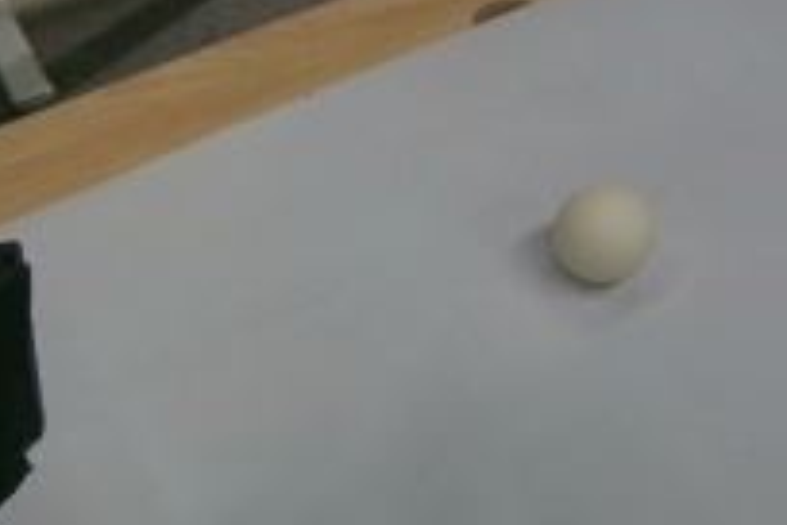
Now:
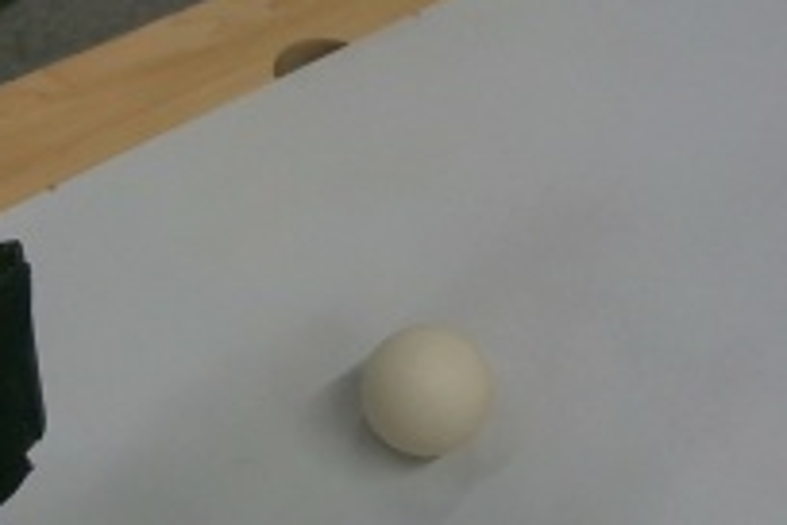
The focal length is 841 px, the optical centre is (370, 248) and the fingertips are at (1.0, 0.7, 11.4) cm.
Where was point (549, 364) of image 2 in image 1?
[701, 235]
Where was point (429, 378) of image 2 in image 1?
[606, 218]
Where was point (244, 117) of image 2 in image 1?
[453, 50]
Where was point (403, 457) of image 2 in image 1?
[584, 283]
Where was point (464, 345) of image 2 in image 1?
[635, 198]
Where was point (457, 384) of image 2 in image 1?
[628, 224]
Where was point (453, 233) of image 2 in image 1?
[622, 139]
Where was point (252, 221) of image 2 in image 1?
[460, 124]
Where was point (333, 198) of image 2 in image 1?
[524, 111]
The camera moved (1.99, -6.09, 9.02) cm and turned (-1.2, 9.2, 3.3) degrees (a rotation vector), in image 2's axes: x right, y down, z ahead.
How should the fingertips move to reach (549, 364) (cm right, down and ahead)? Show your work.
Match in image 1: (701, 235)
Lens distortion: small
Without the rotation = (701, 235) rotated by (1.2, -9.2, -3.3) degrees = (552, 204)
Parallax in y = 204 - 364 = -160 px
Pixels from centre = 204 - 248 = -44 px
Depth = (focal length × move down - pixels from centre × move ahead) / parallax = (841 × (-6.09) - (-44) × 9.02) / (-160) = (-5121.69 - (-396.88)) / (-160) = -4724.81 / (-160) = 29.5 cm
Right of the camera = (x - centre x) × depth / focal length = (549 - 370) × 29.5 / 841 = 6.3 cm
Down from the camera = (y - centre y) × depth / focal length = (364 - 248) × 29.5 / 841 = 4.1 cm
Offset = (right, down, depth) - fingertips = (6.3, 4.1, 29.5) - (1.0, 0.7, 11.4) = (5.3, 3.4, 18.1) cm
Would the fingertips close on that exact spot? no
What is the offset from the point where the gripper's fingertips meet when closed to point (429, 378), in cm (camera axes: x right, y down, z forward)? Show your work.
Match in image 1: (606, 218)
Lens distortion: small
Without the rotation = (606, 218) rotated by (1.2, -9.2, -3.3) degrees = (463, 192)
Parallax in y = 192 - 378 = -186 px
Pixels from centre = 192 - 248 = -56 px
Depth = (focal length × move down - pixels from centre × move ahead) / parallax = (841 × (-6.09) - (-56) × 9.02) / (-186) = (-5121.69 - (-505.12)) / (-186) = -4616.57 / (-186) = 24.8 cm
Right of the camera = (x - centre x) × depth / focal length = (429 - 370) × 24.8 / 841 = 1.7 cm
Down from the camera = (y - centre y) × depth / focal length = (378 - 248) × 24.8 / 841 = 3.8 cm
Offset = (right, down, depth) - fingertips = (1.7, 3.8, 24.8) - (1.0, 0.7, 11.4) = (0.7, 3.1, 13.4) cm
Would the fingertips close on that exact spot? no
